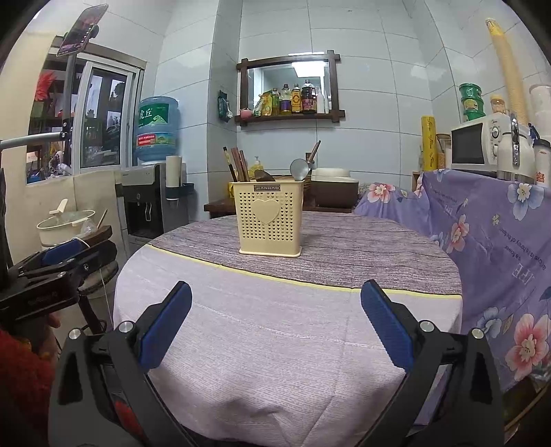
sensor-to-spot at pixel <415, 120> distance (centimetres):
113
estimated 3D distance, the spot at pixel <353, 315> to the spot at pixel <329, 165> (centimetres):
127
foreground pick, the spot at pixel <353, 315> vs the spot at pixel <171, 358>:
spot at pixel <171, 358>
